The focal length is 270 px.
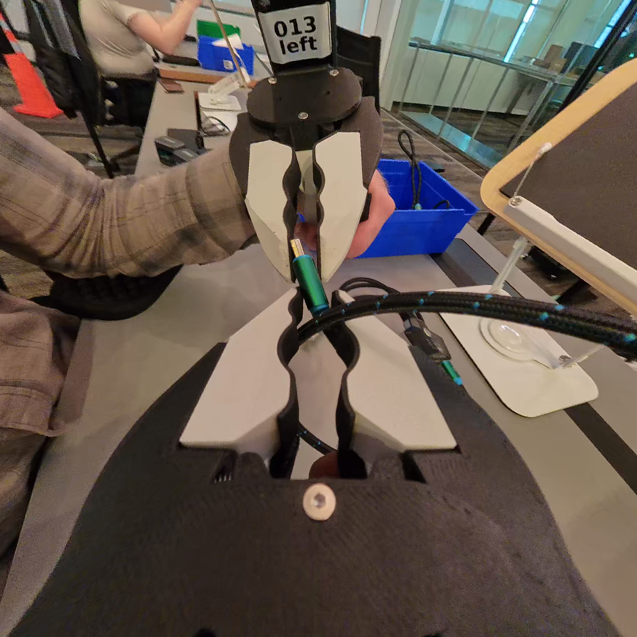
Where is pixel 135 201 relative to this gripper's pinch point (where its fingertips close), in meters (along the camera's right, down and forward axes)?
(-0.198, -0.111, 0.135)

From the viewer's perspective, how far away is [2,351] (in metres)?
0.221

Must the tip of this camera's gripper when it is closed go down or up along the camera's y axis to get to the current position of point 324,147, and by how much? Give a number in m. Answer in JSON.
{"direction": "up", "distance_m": 0.084}

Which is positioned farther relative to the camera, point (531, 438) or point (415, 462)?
point (531, 438)

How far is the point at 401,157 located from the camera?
10.231 feet

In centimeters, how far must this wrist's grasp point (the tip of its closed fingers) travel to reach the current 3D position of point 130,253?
28.0

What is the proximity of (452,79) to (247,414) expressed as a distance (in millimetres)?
6109

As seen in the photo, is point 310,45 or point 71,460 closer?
point 310,45

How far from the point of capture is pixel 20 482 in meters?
0.219

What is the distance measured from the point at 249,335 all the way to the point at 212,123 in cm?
123.0

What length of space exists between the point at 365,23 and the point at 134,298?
5.659 meters

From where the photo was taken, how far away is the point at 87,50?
1425 mm

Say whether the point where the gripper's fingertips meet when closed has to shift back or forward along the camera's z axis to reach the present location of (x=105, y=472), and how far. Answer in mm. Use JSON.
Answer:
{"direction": "back", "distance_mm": 95}

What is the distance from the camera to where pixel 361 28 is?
12.969 feet

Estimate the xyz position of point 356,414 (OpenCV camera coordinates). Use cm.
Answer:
(1.0, 2.5, 7.1)

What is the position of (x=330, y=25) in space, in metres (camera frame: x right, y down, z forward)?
(0.007, -0.167, 0.153)

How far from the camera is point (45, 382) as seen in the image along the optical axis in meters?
0.239

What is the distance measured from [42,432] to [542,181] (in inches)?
22.57

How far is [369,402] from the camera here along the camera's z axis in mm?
73

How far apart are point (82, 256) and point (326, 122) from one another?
318 mm

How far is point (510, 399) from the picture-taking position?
0.345 metres

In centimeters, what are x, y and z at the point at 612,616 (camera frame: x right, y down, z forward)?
(24.9, 25.2, 22.6)

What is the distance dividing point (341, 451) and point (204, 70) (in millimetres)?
1944

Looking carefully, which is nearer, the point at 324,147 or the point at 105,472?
the point at 105,472

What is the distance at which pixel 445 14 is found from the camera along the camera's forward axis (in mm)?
3941

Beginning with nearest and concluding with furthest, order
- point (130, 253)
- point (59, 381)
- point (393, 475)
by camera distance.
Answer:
point (393, 475)
point (59, 381)
point (130, 253)

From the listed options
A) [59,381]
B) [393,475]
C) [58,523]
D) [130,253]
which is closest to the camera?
[393,475]
